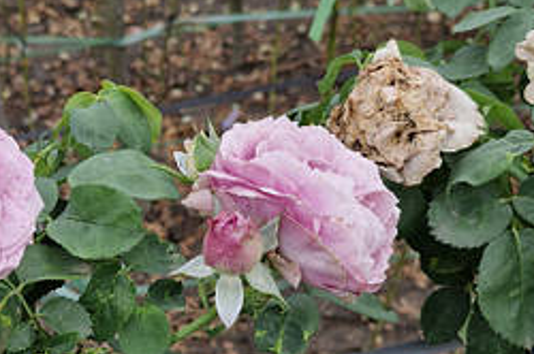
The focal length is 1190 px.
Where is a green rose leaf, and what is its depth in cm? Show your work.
Position in the image: (524, 284)
Opposite edges: (517, 344), (528, 231)
Apparent size = √((528 − 517)² + (344 − 231)²) = 114 px
Actual size ≈ 5.0 cm
Depth = focal length × actual size / apparent size = 1190 × 5.0 / 114 = 52.2 cm
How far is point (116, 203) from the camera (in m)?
0.492
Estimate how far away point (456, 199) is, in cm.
54.0
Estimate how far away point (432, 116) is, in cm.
51.0
